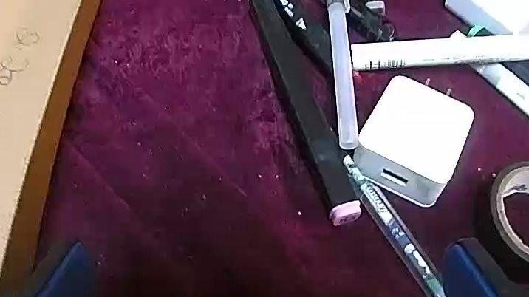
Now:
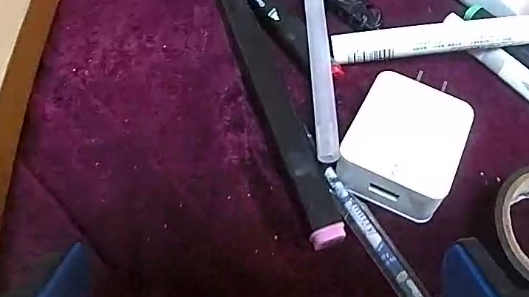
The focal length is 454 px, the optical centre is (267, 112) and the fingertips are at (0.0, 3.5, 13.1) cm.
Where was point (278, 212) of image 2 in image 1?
[302, 191]
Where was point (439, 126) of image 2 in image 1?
[443, 125]
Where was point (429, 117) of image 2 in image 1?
[435, 117]
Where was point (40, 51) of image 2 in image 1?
[84, 44]
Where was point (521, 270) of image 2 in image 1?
[513, 248]
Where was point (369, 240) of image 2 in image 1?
[381, 217]
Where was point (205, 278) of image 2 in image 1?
[236, 245]
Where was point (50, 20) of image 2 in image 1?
[93, 17]
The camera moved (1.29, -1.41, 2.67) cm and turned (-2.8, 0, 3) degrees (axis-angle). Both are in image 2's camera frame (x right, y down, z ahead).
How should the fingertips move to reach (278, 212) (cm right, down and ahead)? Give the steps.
In image 1: (302, 191)
Lens distortion: small
With the camera's turn undone = (302, 191) rotated by (2.8, 0, -3) degrees = (305, 166)
Disparity in y = 166 - 212 = -46 px
Pixels from centre = 166 - 112 = 54 px
Depth = (focal length × move down - pixels from centre × move ahead) / disparity = (454 × (-1.41) - 54 × 2.67) / (-46) = (-640.14 - 144.18) / (-46) = -784.32 / (-46) = 17.1 cm
Right of the camera = (x - centre x) × depth / focal length = (278 - 267) × 17.1 / 454 = 0.4 cm
Down from the camera = (y - centre y) × depth / focal length = (212 - 112) × 17.1 / 454 = 3.8 cm
From the fingertips = (right, down, depth) - fingertips = (0.4, 3.8, 17.1) - (0.0, 3.5, 13.1) = (0.4, 0.3, 4.0) cm
Would the fingertips close on that exact spot? no
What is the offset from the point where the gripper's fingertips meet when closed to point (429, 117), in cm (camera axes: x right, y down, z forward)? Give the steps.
In image 1: (435, 117)
Lens distortion: small
With the camera's turn undone = (435, 117) rotated by (2.8, 0, -3) degrees = (435, 86)
Disparity in y = 86 - 117 = -31 px
Pixels from centre = 86 - 112 = -26 px
Depth = (focal length × move down - pixels from centre × move ahead) / disparity = (454 × (-1.41) - (-26) × 2.67) / (-31) = (-640.14 - (-69.42)) / (-31) = -570.72 / (-31) = 18.4 cm
Right of the camera ≈ 6.9 cm
Down from the camera ≈ 0.2 cm
From the fingertips = (right, down, depth) - fingertips = (6.9, 0.2, 18.4) - (0.0, 3.5, 13.1) = (6.9, -3.3, 5.3) cm
Would the fingertips close on that exact spot? no
